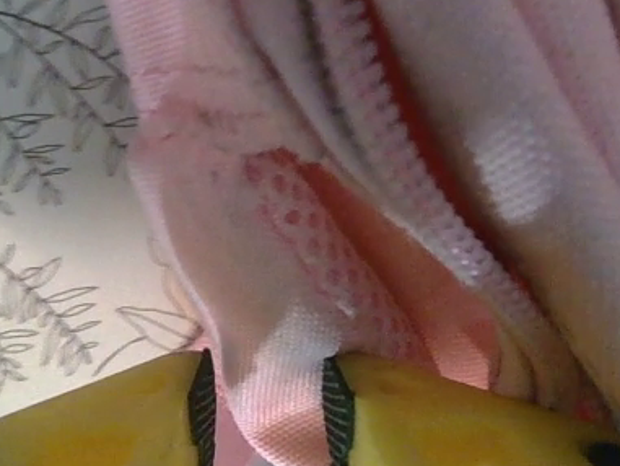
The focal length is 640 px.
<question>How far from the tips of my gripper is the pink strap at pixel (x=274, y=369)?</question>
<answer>0.2 cm</answer>
